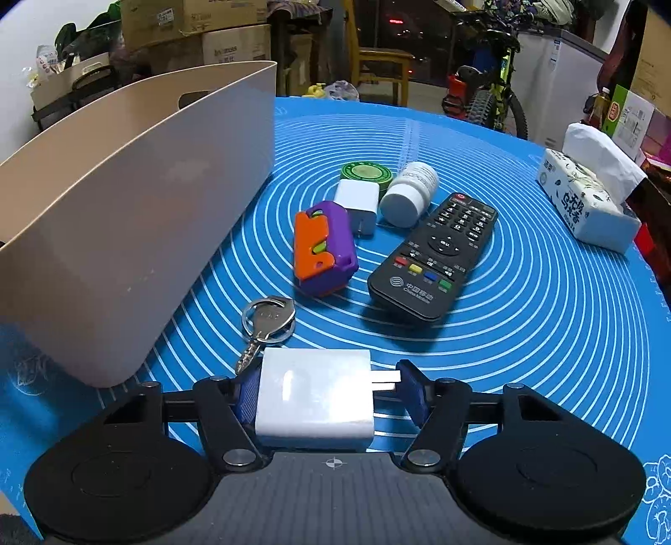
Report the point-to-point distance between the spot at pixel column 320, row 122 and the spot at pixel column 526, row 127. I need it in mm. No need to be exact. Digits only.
1215

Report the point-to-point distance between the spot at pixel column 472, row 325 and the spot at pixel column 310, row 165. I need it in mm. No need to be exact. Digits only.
237

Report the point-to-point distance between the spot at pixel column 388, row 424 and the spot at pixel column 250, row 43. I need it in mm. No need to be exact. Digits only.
1179

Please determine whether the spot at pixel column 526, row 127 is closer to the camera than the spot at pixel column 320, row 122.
no

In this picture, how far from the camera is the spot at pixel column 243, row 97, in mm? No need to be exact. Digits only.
177

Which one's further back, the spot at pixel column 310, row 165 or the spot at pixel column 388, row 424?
spot at pixel column 310, row 165

